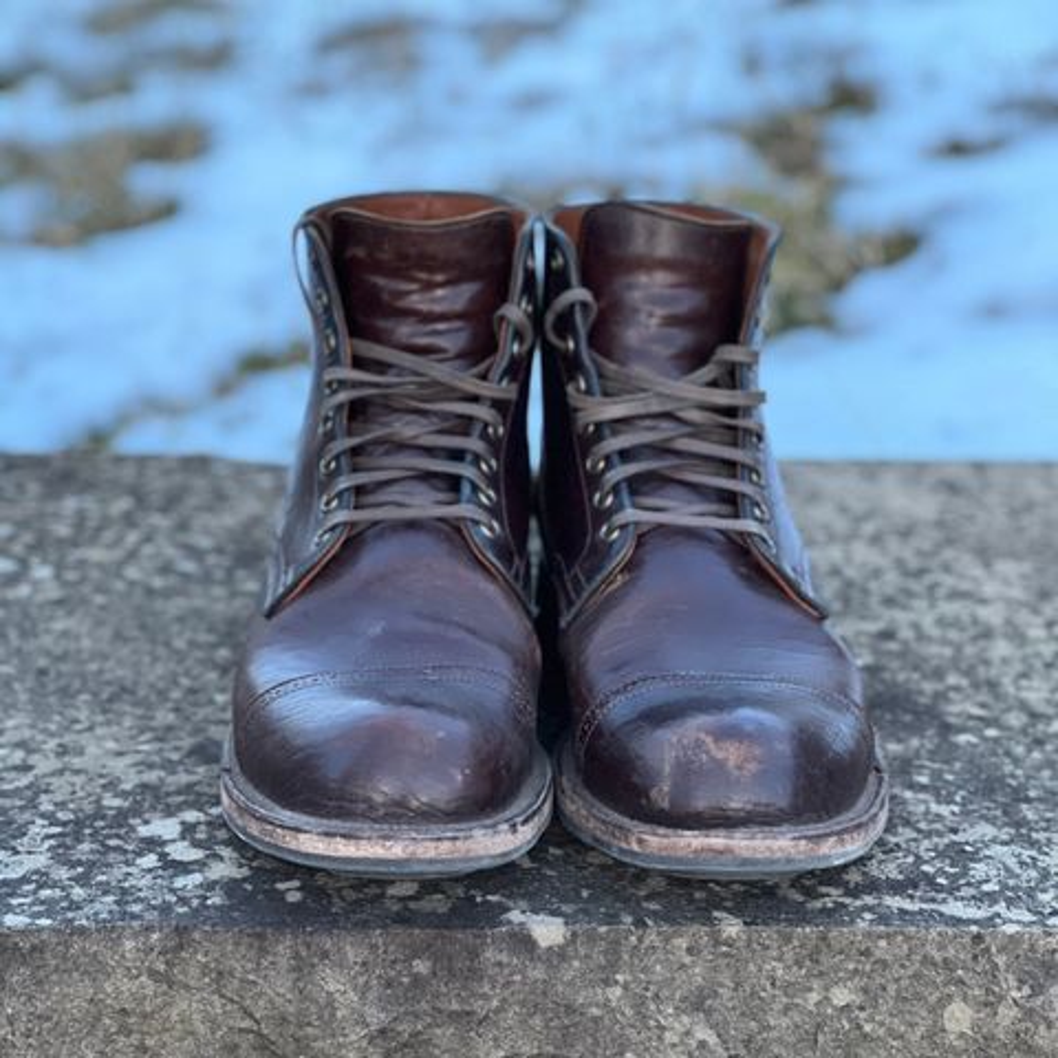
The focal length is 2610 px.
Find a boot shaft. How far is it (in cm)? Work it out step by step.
Pixel: (411, 378)
Endpoints: (274, 611), (433, 192)
Size in pixels = √((433 - 274)² + (611 - 192)²) = 448 px
Physical size ≈ 16.8 cm
Depth = focal length × physical size / size in pixels = 2610 × 16.8 / 448 = 97.9 cm
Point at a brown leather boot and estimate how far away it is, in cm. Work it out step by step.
Pixel: (402, 558)
Endpoints: (375, 869), (428, 195)
Size in pixels = √((428 - 375)² + (869 - 195)²) = 676 px
Physical size ≈ 24.1 cm
Depth = focal length × physical size / size in pixels = 2610 × 24.1 / 676 = 93.0 cm
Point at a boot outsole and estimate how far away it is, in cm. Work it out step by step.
Pixel: (728, 838)
Endpoints: (565, 825), (873, 843)
Size in pixels = √((873 - 565)² + (843 - 825)²) = 309 px
Physical size ≈ 10.2 cm
Depth = focal length × physical size / size in pixels = 2610 × 10.2 / 309 = 86.2 cm
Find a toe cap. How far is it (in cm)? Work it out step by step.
Pixel: (728, 754)
Endpoints: (583, 757), (873, 752)
Size in pixels = √((873 - 583)² + (757 - 752)²) = 290 px
Physical size ≈ 9.6 cm
Depth = focal length × physical size / size in pixels = 2610 × 9.6 / 290 = 86.4 cm
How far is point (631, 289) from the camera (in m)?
0.98
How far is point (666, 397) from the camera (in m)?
0.97
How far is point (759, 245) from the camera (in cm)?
98.2
